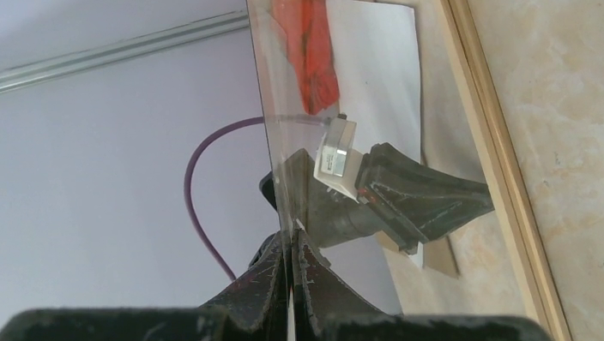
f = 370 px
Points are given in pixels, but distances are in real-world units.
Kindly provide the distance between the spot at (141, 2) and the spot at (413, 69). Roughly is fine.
20 inches
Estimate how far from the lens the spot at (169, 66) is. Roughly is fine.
31 inches
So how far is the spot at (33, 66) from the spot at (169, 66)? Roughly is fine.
10 inches
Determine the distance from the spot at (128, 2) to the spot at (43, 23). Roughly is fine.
6 inches
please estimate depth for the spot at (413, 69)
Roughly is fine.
17 inches
